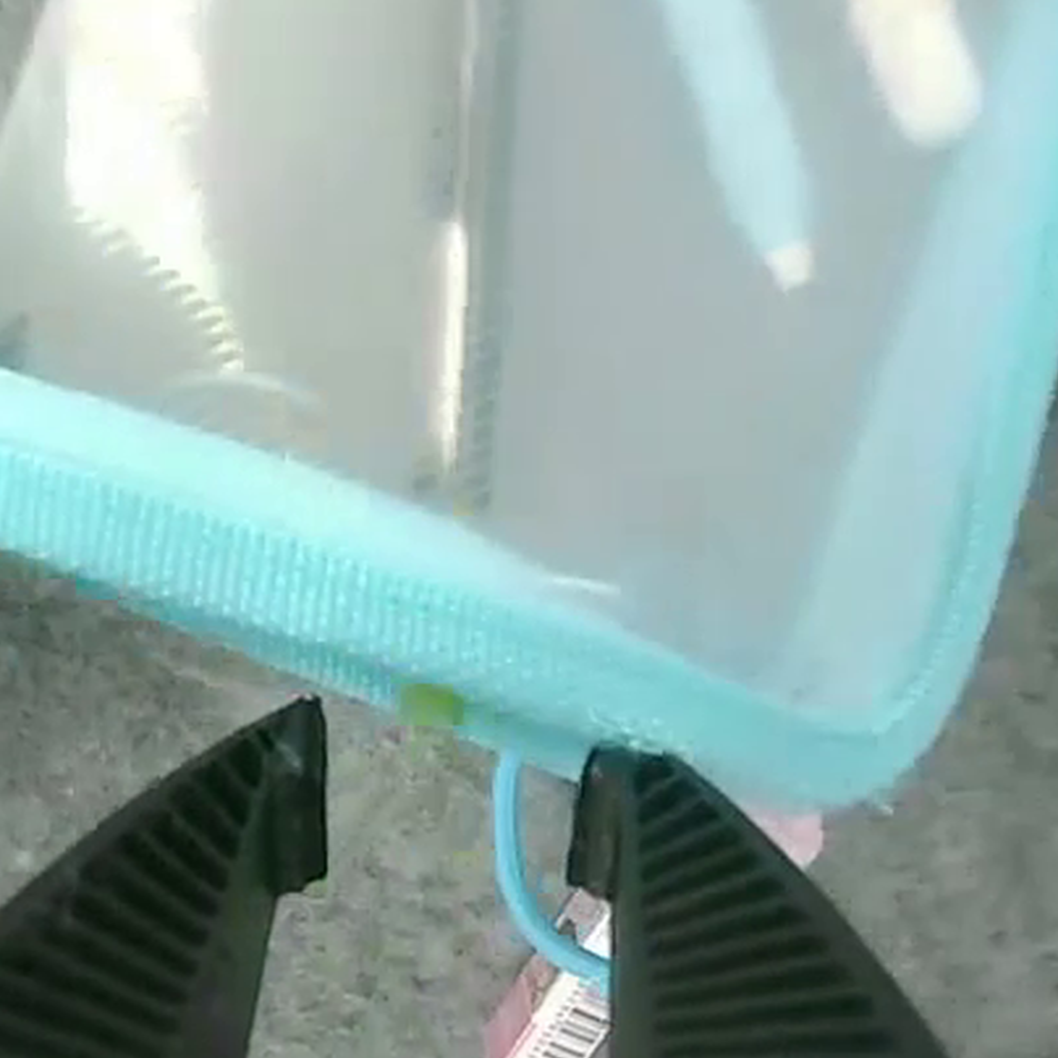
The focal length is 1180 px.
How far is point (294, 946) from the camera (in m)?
0.25
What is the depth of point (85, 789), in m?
0.24
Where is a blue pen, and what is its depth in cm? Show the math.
Pixel: (716, 35)
Edge pixels: (696, 115), (778, 87)
Apparent size = √((778 − 696)² + (115 − 87)²) = 87 px
Actual size ≈ 1.3 cm
Depth = focal length × actual size ÷ apparent size = 1180 × 1.3 ÷ 87 = 17.6 cm
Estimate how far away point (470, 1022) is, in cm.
25.5
